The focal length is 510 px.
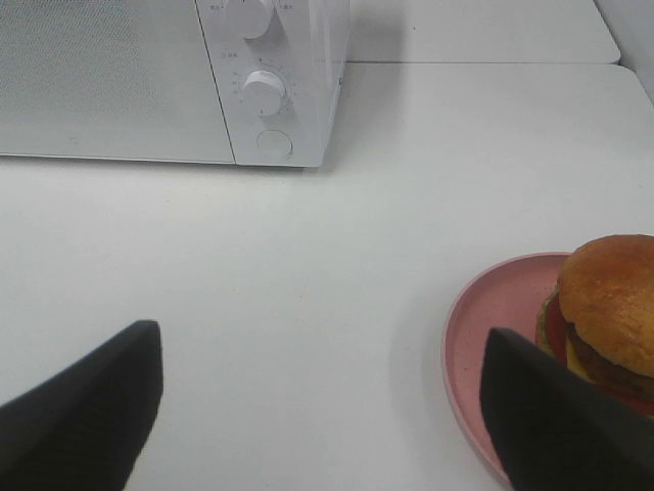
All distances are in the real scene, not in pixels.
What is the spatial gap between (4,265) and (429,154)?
1.432 feet

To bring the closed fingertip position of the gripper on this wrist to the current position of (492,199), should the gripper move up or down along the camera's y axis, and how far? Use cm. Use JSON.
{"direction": "up", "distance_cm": 6.4}

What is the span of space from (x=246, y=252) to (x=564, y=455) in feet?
1.29

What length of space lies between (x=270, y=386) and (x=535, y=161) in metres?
0.34

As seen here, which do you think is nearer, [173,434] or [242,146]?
[173,434]

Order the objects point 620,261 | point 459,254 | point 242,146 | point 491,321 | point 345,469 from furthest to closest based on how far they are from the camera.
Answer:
point 242,146 > point 459,254 > point 491,321 > point 345,469 > point 620,261

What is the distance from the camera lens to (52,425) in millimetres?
80

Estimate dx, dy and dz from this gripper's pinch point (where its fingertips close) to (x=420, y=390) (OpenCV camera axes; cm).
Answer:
(6.1, 7.7, 24.8)

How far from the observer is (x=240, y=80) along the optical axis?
463 millimetres

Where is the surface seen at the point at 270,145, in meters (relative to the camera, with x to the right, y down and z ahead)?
(-0.058, -0.082, 0.514)

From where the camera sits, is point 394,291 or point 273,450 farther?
point 394,291

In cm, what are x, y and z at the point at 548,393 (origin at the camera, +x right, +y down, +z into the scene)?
(4.5, 3.4, 10.6)

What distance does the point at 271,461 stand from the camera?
1.117 ft

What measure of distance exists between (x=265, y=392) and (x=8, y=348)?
0.23 metres

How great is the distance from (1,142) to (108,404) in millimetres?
551

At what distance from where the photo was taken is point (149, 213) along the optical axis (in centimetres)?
52.4

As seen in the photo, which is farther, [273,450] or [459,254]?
[459,254]

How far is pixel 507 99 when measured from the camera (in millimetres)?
591

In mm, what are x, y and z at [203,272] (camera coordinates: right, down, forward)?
(-112, 42, 464)

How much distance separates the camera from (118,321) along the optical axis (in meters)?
0.44

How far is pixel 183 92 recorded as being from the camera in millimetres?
479

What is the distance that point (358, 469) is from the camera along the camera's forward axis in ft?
1.09

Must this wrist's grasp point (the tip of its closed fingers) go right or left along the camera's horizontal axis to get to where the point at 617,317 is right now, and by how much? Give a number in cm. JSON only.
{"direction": "right", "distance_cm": 13.3}

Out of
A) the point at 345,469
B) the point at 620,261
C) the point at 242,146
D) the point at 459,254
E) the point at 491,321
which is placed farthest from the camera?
the point at 242,146

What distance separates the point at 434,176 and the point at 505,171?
0.226 feet

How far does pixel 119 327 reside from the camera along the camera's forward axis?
426mm

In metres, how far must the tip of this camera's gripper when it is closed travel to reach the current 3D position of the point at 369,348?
0.28
